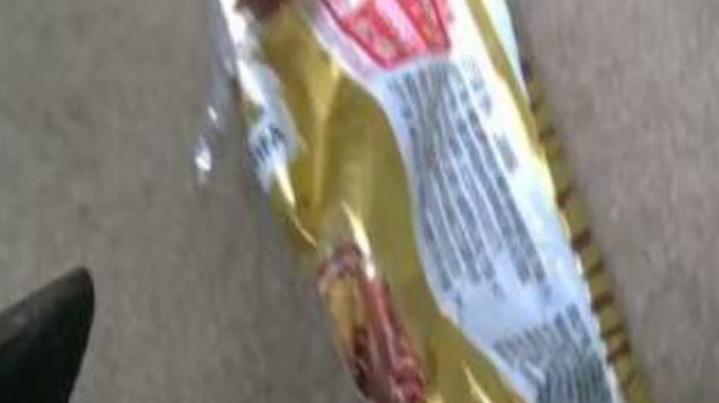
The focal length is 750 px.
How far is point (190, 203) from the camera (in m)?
0.177
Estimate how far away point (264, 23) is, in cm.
14.9
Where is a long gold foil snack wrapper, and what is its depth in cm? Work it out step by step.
Position in the image: (411, 167)
Opposite edges: (337, 342), (595, 247)
Apparent size = sqrt((595 - 337)^2 + (342 - 247)^2) = 275 px
Physical size ≈ 5.4 cm
Distance from the camera = focal length * physical size / apparent size = 750 * 5.4 / 275 = 14.7 cm
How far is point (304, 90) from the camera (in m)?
0.148
